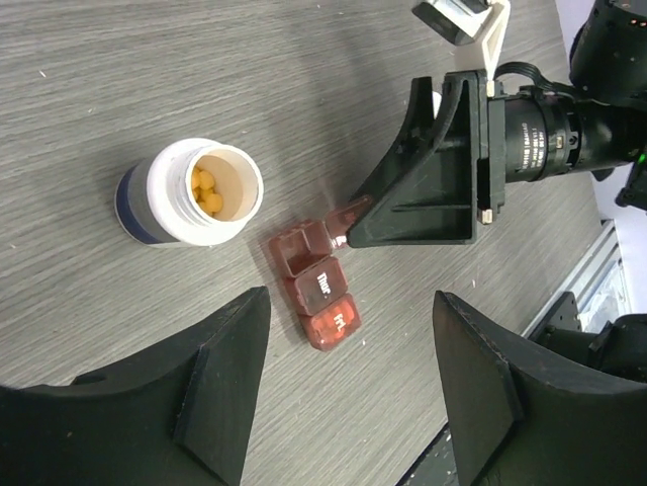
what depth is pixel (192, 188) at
20.2 cm
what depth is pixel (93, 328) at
23.5 cm
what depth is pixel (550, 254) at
55.1 cm
